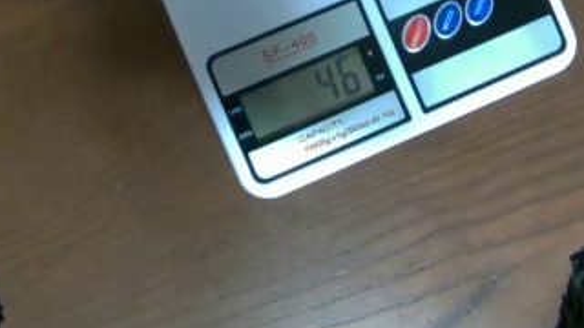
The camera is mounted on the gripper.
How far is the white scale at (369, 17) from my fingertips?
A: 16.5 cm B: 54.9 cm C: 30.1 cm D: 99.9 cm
A
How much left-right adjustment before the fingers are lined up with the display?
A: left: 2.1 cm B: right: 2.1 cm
B
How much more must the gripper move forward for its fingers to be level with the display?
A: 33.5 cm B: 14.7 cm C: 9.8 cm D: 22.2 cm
B
